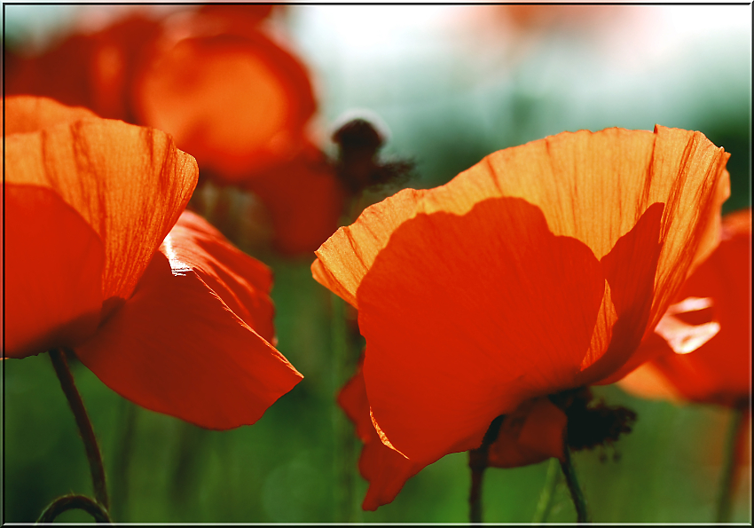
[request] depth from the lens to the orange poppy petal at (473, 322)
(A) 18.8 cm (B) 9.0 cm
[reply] (A) 18.8 cm
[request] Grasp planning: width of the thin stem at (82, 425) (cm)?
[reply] 0.2 cm.
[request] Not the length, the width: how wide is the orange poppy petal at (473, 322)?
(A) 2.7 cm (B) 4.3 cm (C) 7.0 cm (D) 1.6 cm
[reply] (B) 4.3 cm
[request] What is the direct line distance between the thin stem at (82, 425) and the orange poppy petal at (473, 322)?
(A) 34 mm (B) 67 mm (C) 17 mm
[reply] (B) 67 mm
